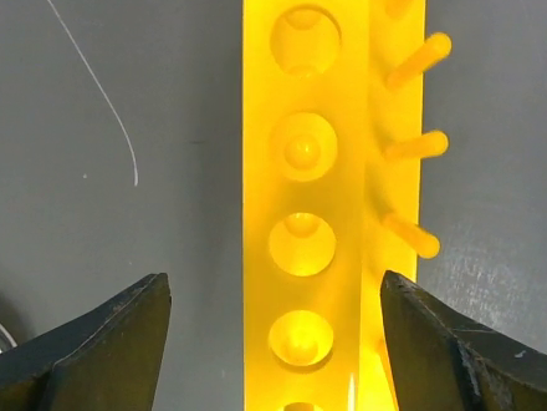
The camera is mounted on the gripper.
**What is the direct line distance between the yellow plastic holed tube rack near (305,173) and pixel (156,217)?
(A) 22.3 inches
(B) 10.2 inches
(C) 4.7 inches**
C

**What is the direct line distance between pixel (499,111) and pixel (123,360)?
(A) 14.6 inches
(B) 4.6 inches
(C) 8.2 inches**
C

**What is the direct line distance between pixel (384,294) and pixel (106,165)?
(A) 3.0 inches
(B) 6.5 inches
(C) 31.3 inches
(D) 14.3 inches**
B

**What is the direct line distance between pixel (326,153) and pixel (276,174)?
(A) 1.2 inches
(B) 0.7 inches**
B

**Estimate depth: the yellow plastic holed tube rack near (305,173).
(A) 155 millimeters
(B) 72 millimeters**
A

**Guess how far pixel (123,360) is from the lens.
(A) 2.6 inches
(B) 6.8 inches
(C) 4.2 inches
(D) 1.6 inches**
C

